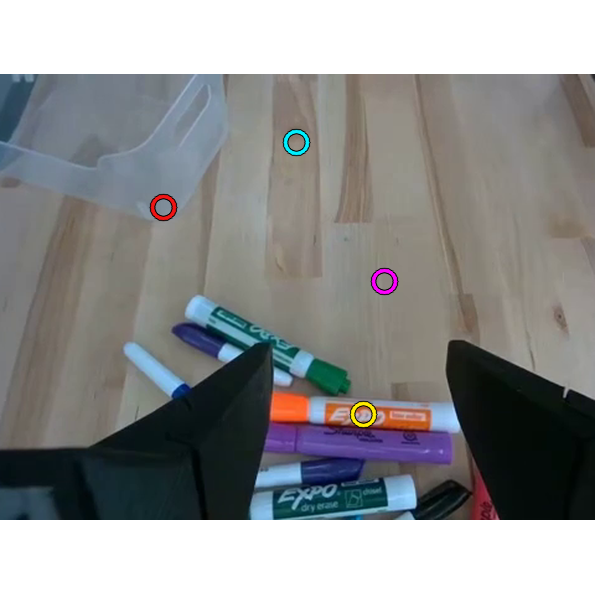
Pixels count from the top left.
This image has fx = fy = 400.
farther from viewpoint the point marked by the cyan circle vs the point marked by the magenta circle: the point marked by the cyan circle
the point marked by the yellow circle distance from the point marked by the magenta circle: 10 centimeters
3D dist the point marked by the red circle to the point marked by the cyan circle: 13 centimeters
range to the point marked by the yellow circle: 24 centimeters
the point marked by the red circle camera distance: 32 centimeters
